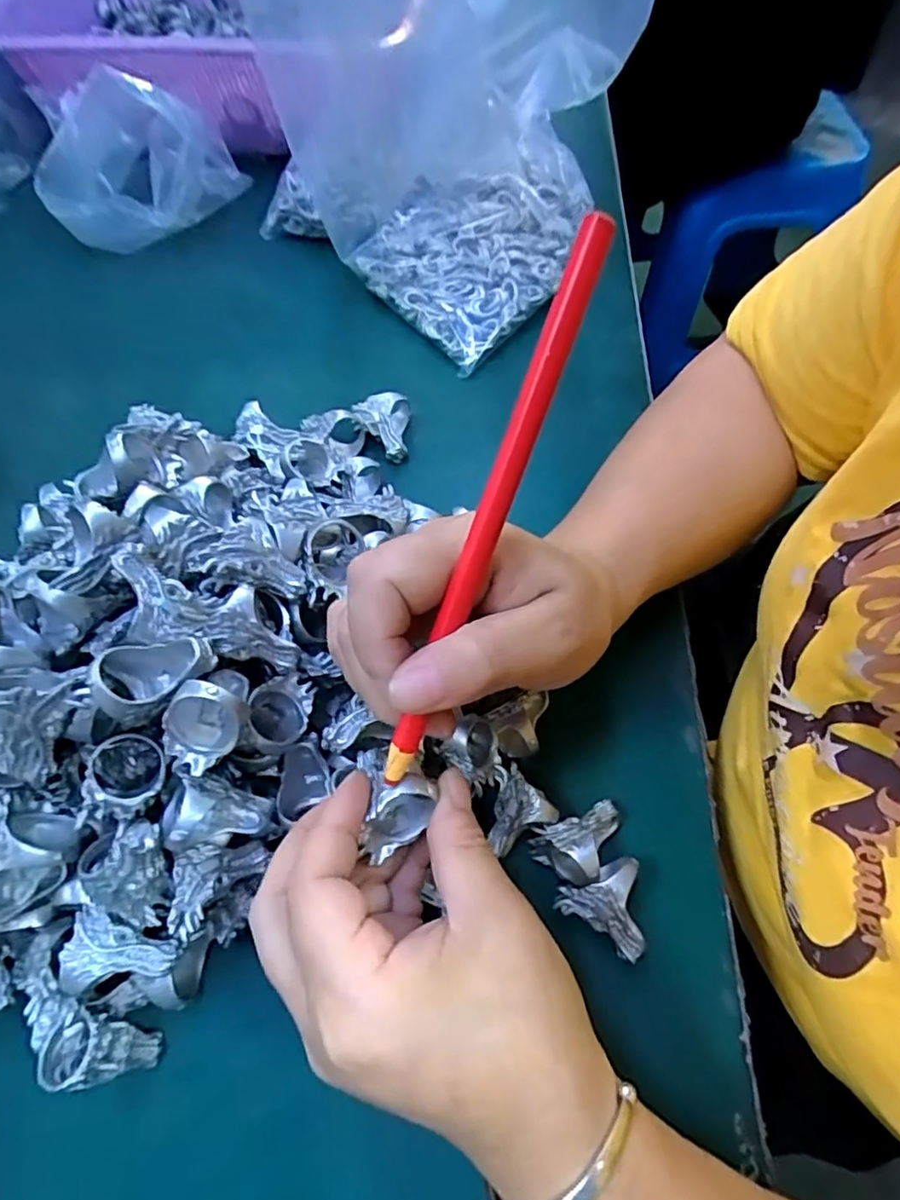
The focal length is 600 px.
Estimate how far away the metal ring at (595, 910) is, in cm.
24.6
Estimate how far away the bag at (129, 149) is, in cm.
40.2
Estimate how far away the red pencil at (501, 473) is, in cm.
17.4
